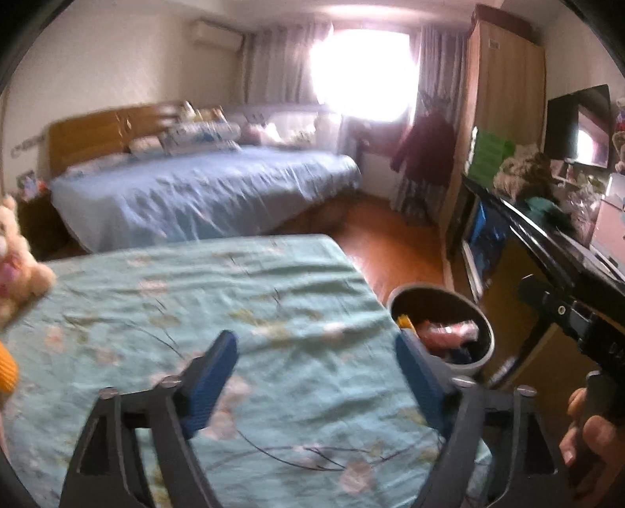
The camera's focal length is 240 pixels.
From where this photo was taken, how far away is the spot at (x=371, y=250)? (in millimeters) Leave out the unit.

1627

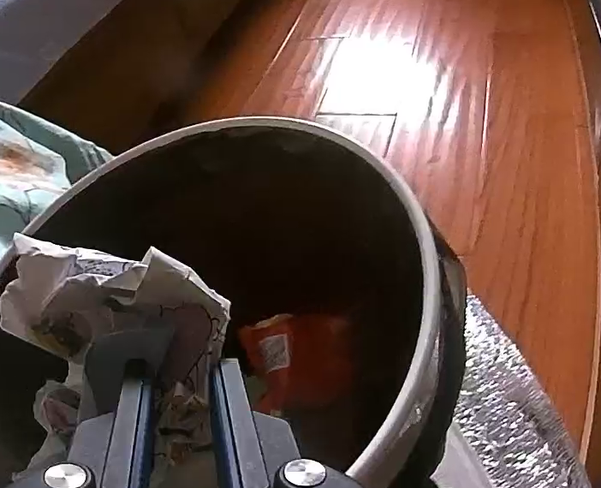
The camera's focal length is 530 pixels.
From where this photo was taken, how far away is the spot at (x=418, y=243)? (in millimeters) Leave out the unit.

157

